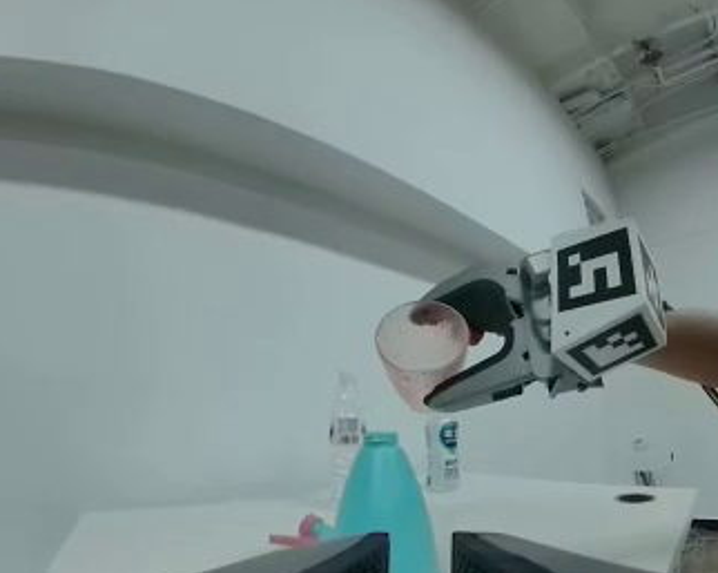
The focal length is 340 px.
Operator: Determine whether the spot at pixel (636, 551) or the spot at pixel (714, 440) is closer to the camera.
Robot: the spot at pixel (636, 551)
Operator: Now find how far the spot at pixel (714, 440) is from the spot at pixel (636, 551). No need to be exact.
Robot: 2313 millimetres
Operator: What's the depth of the spot at pixel (489, 451) in this frame? No need to be exact.
Robot: 931 millimetres
Operator: So how far away from us is the spot at pixel (676, 413) in this picture? No need to be exact.
Robot: 1519 millimetres
